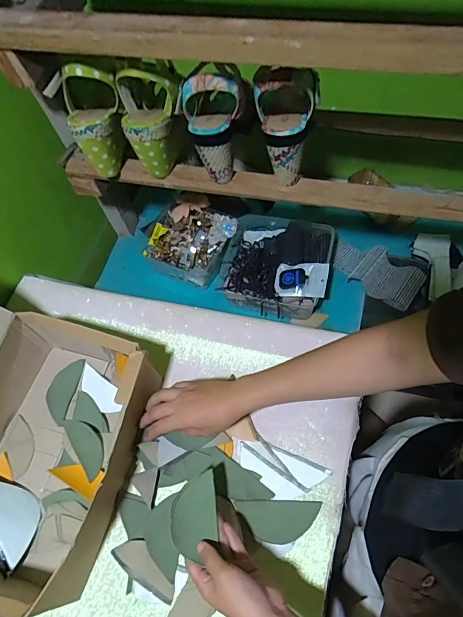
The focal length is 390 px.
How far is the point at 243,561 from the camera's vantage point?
406 mm

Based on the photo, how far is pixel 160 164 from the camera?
24.16 inches

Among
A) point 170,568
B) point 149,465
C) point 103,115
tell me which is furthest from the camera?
point 103,115

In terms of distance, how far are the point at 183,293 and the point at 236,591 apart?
56.5 centimetres

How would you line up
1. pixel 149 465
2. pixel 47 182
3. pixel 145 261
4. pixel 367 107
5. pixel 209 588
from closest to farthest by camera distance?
pixel 209 588 < pixel 149 465 < pixel 367 107 < pixel 47 182 < pixel 145 261

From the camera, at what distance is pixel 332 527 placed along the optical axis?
0.466 meters

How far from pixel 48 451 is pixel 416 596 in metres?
0.505

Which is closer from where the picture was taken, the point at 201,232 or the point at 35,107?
the point at 35,107

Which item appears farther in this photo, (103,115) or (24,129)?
(24,129)

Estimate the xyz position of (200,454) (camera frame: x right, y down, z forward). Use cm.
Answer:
(-4.2, 20.7, 52.6)

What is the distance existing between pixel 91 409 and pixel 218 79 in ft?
1.544

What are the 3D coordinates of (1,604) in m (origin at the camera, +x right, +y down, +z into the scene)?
(-0.242, 0.314, 0.386)

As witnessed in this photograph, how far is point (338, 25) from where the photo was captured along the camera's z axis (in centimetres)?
43.0

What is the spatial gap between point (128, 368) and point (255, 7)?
2.061 ft

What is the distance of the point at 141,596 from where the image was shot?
444 millimetres

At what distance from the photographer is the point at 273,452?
52.1 cm

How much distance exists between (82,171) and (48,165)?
0.279ft

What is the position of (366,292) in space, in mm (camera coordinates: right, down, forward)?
(262, -26, 743)

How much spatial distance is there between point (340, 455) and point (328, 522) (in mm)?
90

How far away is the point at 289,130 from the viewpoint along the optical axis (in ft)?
1.704

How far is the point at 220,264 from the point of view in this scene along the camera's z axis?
0.774 m

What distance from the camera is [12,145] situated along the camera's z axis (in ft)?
2.212

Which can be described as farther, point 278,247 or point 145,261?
point 145,261
